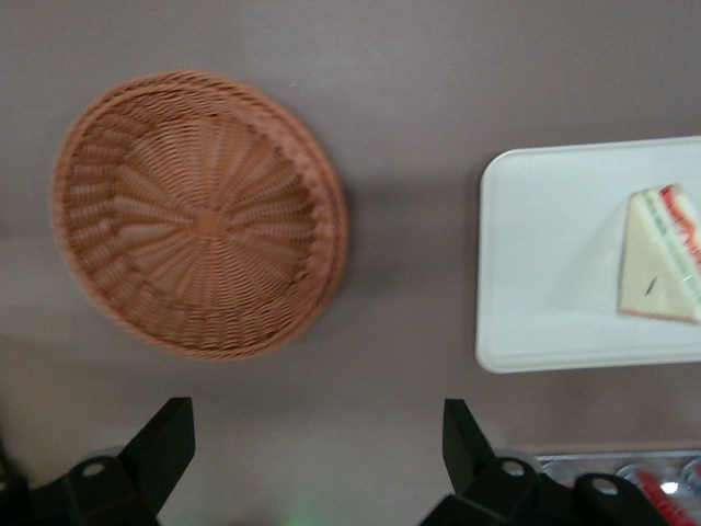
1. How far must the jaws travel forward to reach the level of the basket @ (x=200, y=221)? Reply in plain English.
12.1 inches more.
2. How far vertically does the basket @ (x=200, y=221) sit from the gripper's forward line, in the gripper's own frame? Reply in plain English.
Move 2.1 inches up.
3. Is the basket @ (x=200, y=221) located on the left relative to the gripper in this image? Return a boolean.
True
